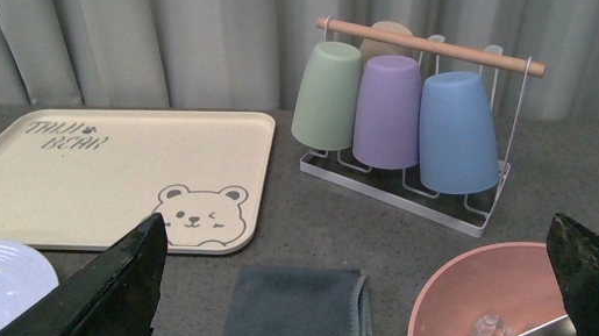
If the cup rack seen at 403,202 were pushed directly toward the centre of the photo, which way would it move in the image, right or left?
a: right
b: left
b
With the camera held level facing north, which way from centre lies the pink bowl seen at 496,308, west or east?
a: east
b: west
a
